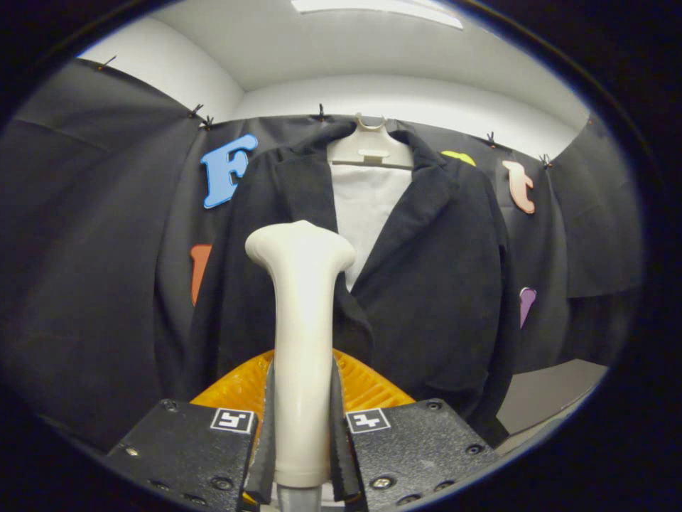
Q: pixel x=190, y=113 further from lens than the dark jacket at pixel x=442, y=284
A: Yes
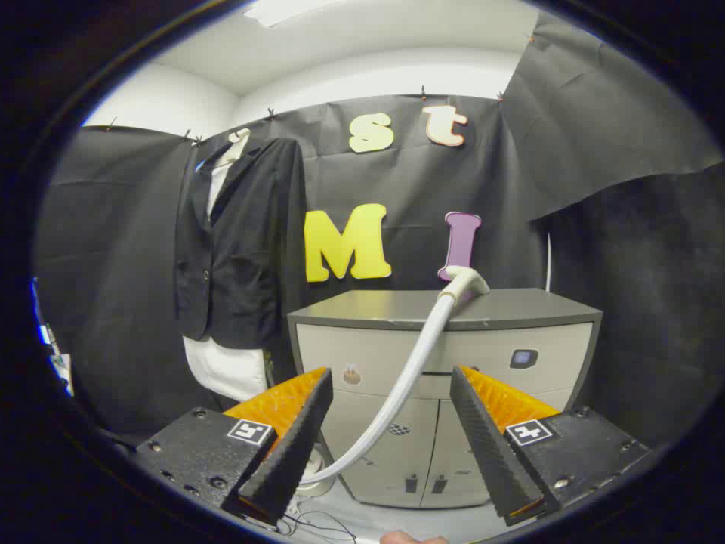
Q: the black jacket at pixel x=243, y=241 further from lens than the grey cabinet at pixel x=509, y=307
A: Yes
